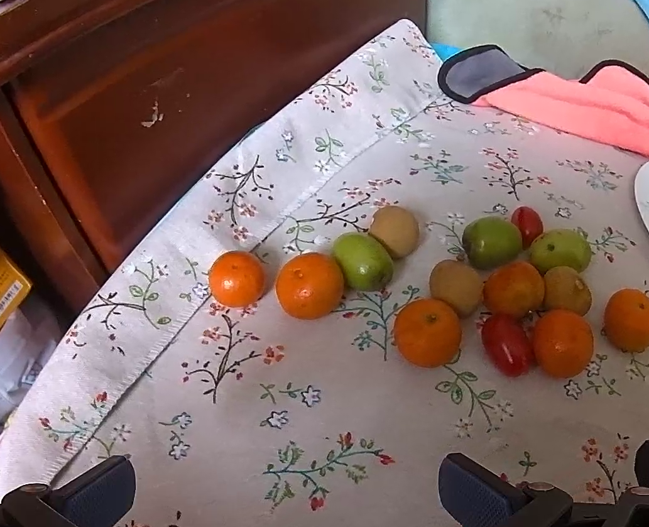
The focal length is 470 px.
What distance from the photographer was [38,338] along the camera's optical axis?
1.245 ft

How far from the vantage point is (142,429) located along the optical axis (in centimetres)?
20.5

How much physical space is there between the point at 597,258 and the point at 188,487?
0.863 feet

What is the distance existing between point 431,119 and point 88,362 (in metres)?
0.31

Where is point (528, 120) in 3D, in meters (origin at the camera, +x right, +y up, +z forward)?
(0.177, 0.129, 0.370)

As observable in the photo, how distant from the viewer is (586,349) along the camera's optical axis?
0.641ft

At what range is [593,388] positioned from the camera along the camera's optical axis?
0.670 ft

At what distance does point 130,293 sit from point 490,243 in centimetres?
19.5

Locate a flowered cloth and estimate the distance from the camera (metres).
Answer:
[288,415], 0.207 metres

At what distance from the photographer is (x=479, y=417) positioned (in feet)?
0.66

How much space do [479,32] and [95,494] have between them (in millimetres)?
558

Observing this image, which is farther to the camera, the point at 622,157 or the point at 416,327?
the point at 622,157

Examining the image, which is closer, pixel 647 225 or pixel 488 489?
pixel 488 489

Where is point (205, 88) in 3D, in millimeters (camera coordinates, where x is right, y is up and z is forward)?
(-70, 110, 270)

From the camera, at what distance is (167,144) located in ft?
0.87

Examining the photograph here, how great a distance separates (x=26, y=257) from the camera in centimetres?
35.7

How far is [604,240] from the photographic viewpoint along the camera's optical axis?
0.27 meters

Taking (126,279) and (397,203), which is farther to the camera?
(397,203)
